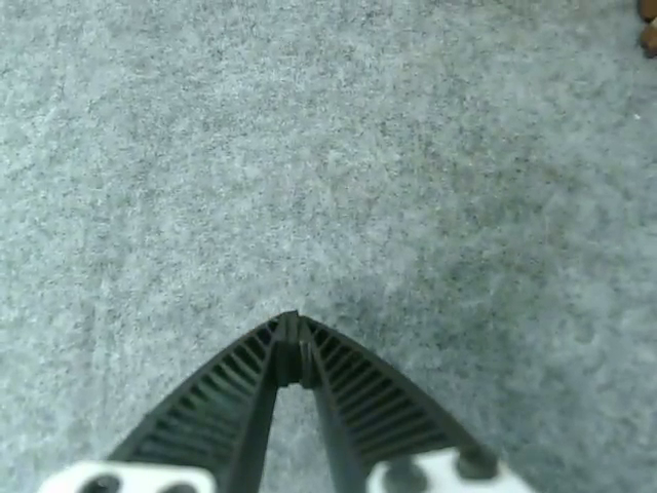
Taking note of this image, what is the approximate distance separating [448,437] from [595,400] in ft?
0.292

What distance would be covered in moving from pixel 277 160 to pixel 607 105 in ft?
0.434

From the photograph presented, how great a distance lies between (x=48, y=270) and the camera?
182 mm

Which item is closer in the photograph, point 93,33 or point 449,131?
point 449,131

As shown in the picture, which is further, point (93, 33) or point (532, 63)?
point (93, 33)

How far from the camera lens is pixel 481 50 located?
199 millimetres

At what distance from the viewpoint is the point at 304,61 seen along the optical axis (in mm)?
207

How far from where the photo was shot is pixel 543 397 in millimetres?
148

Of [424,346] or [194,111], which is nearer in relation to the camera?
[424,346]

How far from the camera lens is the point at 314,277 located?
0.557 ft

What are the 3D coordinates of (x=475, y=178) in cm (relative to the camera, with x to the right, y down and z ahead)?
(5.7, -2.6, 17.7)

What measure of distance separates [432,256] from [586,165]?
0.224 feet

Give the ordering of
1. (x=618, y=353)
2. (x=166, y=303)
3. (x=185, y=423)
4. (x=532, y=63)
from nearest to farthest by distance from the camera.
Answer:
1. (x=185, y=423)
2. (x=618, y=353)
3. (x=166, y=303)
4. (x=532, y=63)

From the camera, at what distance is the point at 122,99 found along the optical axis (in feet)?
0.690

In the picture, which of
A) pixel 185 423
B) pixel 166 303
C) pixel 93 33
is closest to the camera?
pixel 185 423

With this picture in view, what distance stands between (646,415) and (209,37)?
0.748ft

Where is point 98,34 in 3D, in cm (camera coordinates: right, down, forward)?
(-11.2, -10.4, 22.7)

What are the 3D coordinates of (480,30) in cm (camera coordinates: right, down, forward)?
(6.7, -9.4, 20.3)

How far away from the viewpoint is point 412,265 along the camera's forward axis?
168mm

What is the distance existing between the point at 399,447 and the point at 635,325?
113 millimetres

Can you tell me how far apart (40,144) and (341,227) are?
5.56 inches

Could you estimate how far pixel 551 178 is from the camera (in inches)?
6.85

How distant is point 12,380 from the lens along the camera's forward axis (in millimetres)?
167
